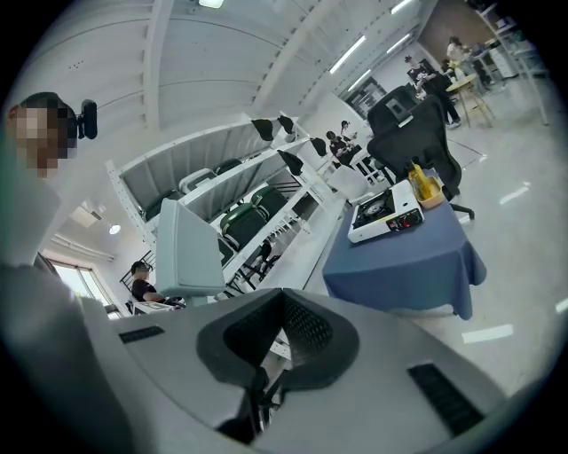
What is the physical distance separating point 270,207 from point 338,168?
1104 millimetres

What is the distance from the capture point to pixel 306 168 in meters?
2.050

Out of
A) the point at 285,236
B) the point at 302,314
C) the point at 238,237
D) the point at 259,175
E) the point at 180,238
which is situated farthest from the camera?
the point at 285,236

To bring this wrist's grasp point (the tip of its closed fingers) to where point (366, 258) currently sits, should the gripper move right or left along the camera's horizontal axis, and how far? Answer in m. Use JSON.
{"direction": "right", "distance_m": 0.352}

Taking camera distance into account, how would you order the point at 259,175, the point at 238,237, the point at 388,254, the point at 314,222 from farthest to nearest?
the point at 314,222 → the point at 259,175 → the point at 238,237 → the point at 388,254

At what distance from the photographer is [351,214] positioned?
0.930m

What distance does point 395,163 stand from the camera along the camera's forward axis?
65.7cm

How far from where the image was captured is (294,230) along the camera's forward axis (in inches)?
156.14

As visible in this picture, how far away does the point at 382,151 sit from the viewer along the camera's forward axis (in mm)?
615

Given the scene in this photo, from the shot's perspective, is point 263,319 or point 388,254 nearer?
point 263,319

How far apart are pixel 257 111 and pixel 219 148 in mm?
1825

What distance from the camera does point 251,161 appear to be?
35.92 inches

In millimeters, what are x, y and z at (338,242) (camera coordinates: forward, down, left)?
(777, 111, -325)

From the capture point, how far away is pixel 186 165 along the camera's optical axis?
0.936 meters

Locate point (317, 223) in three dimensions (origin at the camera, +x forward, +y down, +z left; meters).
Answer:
(1.411, -0.004, -0.346)

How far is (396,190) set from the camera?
530mm

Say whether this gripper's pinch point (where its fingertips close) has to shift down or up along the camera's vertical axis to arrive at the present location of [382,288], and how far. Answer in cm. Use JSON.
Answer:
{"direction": "down", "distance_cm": 21.8}

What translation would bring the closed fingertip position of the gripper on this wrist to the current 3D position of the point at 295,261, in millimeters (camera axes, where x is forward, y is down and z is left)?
(942, 243, -88)

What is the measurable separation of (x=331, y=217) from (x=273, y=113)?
9.648 feet

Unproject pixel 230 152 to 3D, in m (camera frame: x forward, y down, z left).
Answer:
(1.307, -0.792, 0.598)

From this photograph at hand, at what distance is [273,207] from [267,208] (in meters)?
0.050

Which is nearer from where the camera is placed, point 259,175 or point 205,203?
point 205,203

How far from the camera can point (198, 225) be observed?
0.258 meters

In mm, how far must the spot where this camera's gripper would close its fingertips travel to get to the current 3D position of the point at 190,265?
182

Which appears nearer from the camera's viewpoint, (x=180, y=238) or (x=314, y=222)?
(x=180, y=238)

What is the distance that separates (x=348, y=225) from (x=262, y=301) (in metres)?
0.871

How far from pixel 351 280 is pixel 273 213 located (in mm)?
713
